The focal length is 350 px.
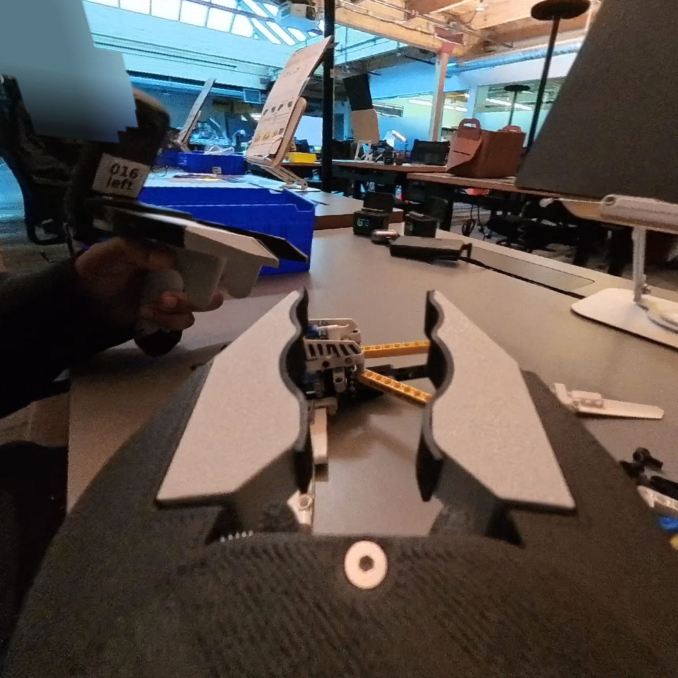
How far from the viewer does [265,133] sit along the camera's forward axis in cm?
126.6

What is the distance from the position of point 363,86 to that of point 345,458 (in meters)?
2.996

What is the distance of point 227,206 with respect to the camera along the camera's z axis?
0.464m

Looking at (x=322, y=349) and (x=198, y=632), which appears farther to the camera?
(x=322, y=349)

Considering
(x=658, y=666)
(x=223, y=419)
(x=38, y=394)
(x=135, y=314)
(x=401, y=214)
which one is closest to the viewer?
(x=658, y=666)

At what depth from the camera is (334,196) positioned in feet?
3.983

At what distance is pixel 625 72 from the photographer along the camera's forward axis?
367 mm

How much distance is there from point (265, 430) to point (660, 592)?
70 mm

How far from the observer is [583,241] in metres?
1.776

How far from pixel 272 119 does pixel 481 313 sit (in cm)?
120.2

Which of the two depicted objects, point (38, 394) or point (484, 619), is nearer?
point (484, 619)

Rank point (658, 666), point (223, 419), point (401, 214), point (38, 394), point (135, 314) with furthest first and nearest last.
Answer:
point (401, 214) → point (38, 394) → point (135, 314) → point (223, 419) → point (658, 666)

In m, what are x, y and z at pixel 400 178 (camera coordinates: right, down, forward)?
(0.461, -1.189, 2.496)

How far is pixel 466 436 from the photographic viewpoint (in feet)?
0.238

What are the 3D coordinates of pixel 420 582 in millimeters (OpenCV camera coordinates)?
(12, 33, 49)

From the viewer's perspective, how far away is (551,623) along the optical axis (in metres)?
0.044

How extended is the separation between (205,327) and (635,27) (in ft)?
1.976

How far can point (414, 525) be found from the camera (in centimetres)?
18.9

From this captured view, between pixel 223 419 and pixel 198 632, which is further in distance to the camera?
pixel 223 419

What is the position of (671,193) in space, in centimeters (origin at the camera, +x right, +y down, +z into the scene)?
(33.8, -14.8, 32.1)

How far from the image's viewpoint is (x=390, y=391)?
0.241 meters

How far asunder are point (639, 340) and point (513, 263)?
0.295 metres
